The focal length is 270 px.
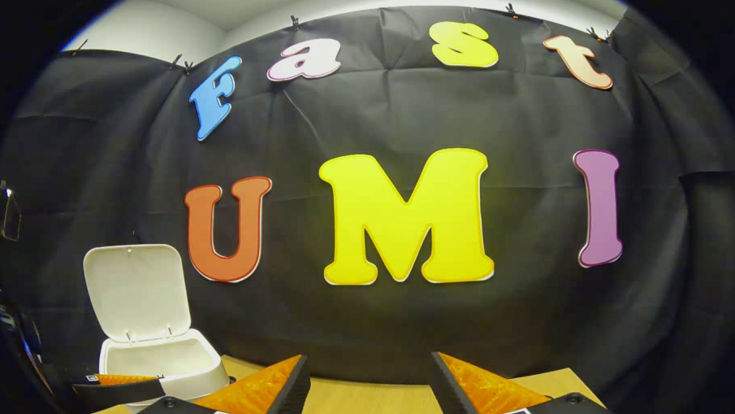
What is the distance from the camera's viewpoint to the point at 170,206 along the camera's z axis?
0.709m

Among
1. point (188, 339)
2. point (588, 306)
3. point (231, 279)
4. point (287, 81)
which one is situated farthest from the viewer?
point (287, 81)

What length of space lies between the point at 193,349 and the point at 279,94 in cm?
74.8

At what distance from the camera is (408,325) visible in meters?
0.495

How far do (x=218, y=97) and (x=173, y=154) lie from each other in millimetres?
283

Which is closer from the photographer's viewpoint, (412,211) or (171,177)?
(412,211)

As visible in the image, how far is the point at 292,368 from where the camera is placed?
0.112 meters

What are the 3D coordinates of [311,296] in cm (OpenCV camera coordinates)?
(-12.9, 22.6, 54.6)

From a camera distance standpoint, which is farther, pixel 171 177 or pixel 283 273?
pixel 171 177

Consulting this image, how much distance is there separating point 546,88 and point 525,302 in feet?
1.988

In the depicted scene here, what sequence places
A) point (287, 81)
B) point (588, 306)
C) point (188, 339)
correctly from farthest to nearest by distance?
point (287, 81) → point (588, 306) → point (188, 339)

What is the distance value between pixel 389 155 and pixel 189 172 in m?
0.653

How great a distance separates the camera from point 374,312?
511mm

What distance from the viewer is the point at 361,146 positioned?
0.570 m

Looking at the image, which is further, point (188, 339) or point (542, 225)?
point (542, 225)

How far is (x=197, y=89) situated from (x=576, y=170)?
127.2 centimetres

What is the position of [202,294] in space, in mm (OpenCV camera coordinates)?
(-498, 275, 627)

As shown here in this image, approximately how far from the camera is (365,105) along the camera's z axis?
23.60 inches

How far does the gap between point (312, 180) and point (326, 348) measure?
45.7cm

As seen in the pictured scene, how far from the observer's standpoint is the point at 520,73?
1.728 ft

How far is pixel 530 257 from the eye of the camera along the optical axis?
1.477 feet

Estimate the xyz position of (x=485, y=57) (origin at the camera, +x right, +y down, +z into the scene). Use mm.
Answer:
(317, -488, 564)

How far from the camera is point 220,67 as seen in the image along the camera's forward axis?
785mm
